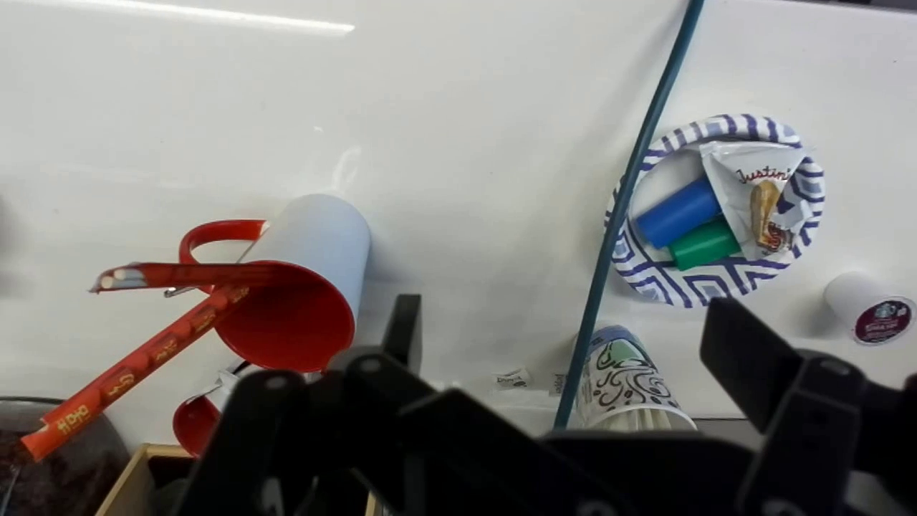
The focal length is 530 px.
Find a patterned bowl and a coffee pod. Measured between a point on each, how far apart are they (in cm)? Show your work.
Patterned bowl: pixel (688, 287), depth ≈ 41.1 cm
Coffee pod: pixel (870, 308), depth ≈ 39.8 cm
Gap across the image ≈ 13.3 cm
Depth gap = 41.1 - 39.8 = 1.3 cm
Total distance = sqrt(gap across the image^2 + depth gap^2) = sqrt(13.3^2 + 1.3^2) = 13.4 cm
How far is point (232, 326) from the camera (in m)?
0.344
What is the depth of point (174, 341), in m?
0.296
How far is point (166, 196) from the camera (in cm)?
40.9
